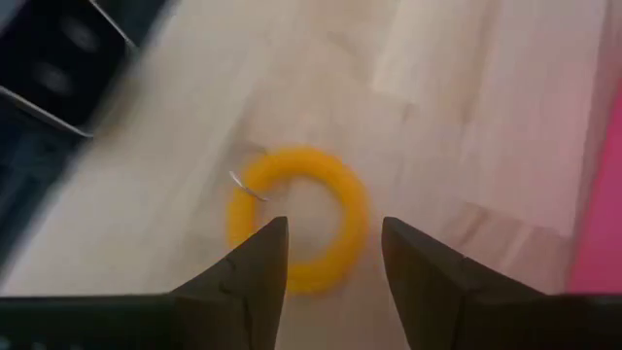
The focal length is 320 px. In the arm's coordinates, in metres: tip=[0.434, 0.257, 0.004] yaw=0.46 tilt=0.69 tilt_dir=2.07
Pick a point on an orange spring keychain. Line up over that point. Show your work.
Orange spring keychain: at (295, 219)
Where the gripper would land: (337, 233)
Error right in the picture ≈ -0.015 m
Error up in the picture ≈ 0.005 m
Picture right, in the arm's axes = (cos(yaw), sin(yaw)) = (cos(0.46), sin(0.46)) = (0.896, 0.444)
Picture up, in the arm's axes = (-sin(yaw), cos(yaw)) = (-0.444, 0.896)
Move = error right · picture right + error up · picture up = -0.015 · (0.896, 0.444) + 0.005 · (-0.444, 0.896) = (-0.016, -0.002) m
Goal = tip + move = (0.434, 0.257) + (-0.016, -0.002) = (0.418, 0.255) m
Length of the move = √((-0.016)² + (-0.002)²) = 0.016 m
Lined up before the move (within 0.02 m)? 0.016 < 0.02, so yes
